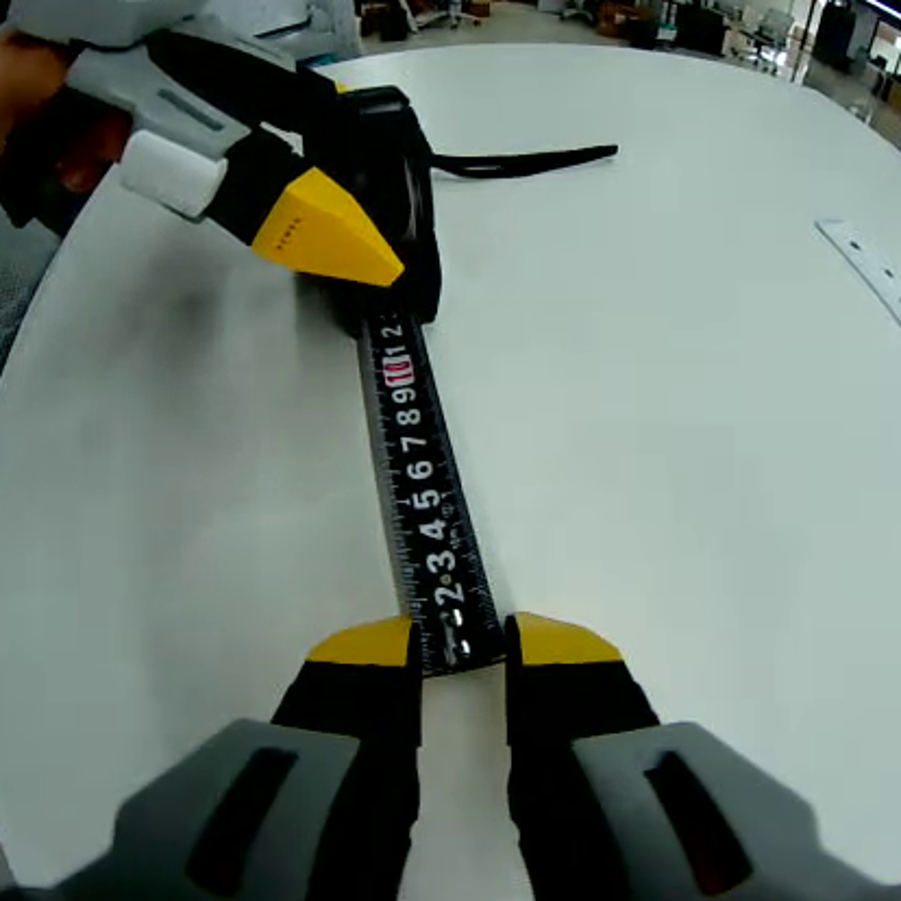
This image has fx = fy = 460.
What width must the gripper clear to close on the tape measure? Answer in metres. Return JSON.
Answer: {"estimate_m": 0.024}
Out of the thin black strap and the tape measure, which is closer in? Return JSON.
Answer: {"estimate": "tape measure"}
